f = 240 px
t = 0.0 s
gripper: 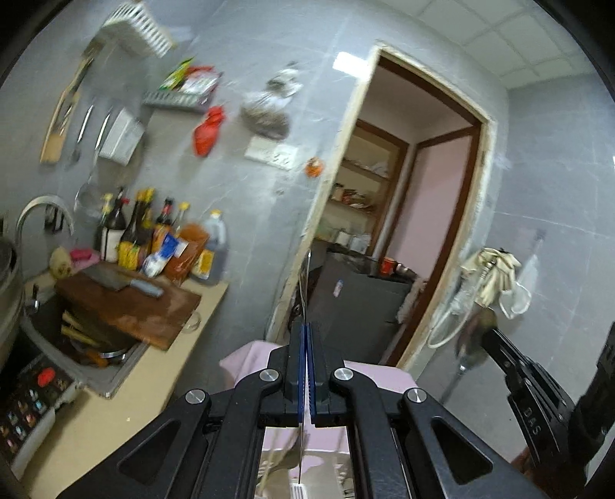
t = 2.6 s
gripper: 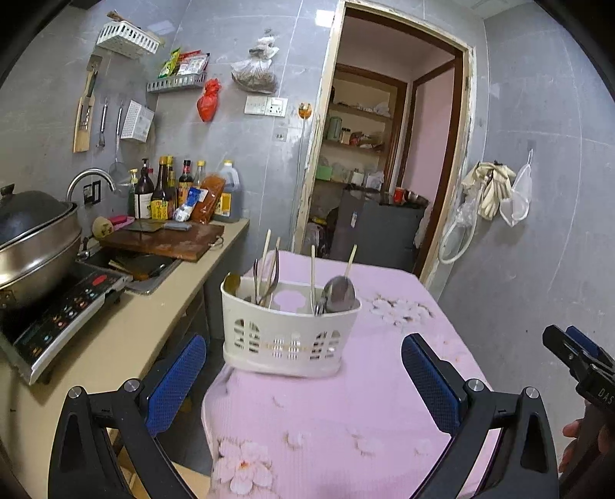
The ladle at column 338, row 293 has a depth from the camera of 29.4 centimetres.
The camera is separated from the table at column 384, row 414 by 28.1 centimetres.
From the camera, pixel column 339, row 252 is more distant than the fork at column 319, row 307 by 144.0 centimetres.
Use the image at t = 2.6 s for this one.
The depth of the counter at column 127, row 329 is 31.9 centimetres.
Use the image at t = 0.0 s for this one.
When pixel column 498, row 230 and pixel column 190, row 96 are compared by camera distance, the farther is pixel column 498, row 230.
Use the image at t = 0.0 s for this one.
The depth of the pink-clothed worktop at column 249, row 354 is 52.7 centimetres.
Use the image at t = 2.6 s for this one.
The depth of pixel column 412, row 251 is 149.6 centimetres.
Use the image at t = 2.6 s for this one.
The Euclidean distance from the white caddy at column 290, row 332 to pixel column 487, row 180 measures 105.0 centimetres.
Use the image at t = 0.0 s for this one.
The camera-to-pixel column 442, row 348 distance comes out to 100.8 centimetres.
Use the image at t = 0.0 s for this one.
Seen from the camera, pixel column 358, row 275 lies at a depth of 131.4 centimetres.
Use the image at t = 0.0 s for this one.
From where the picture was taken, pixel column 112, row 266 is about 55.5 centimetres away.
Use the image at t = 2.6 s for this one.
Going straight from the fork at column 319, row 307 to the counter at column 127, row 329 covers 33.5 centimetres.
